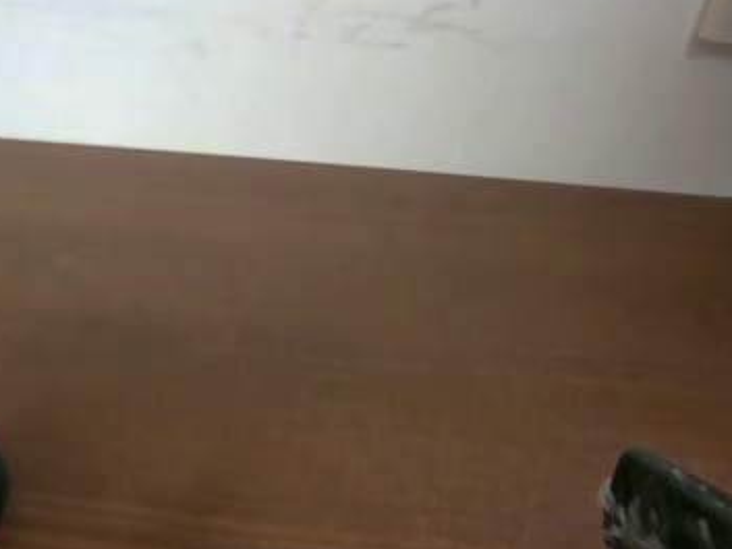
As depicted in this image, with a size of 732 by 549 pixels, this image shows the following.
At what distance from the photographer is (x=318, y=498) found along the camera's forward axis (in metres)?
0.308

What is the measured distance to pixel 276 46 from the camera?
572 mm

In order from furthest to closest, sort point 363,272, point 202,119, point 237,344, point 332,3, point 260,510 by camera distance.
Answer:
point 202,119 → point 332,3 → point 363,272 → point 237,344 → point 260,510

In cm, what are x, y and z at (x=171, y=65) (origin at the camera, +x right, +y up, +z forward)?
(-17.2, 18.5, 57.1)

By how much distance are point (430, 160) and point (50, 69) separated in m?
0.357

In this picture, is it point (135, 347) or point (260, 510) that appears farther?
point (135, 347)

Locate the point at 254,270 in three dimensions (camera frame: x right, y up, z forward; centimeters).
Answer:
(-7.8, 0.3, 46.2)

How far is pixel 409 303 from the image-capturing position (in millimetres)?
455

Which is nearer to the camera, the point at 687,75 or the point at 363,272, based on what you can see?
the point at 363,272

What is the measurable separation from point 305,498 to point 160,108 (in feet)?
1.355

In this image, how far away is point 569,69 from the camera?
609 millimetres

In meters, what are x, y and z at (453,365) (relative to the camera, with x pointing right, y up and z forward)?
(0.049, -0.053, 0.407)

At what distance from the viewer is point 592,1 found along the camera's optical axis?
57.8cm

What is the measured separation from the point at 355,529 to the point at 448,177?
1.359ft

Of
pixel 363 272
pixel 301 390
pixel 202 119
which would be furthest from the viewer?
pixel 202 119

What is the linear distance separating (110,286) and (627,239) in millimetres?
414

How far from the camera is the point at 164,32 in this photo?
0.555 meters

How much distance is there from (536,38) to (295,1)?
0.208m

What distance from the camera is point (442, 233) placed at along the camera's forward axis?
21.68 inches

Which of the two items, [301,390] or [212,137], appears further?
[212,137]

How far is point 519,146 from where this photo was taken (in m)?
0.644

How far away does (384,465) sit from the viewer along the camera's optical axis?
0.332 m

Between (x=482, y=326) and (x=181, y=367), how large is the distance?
0.193m
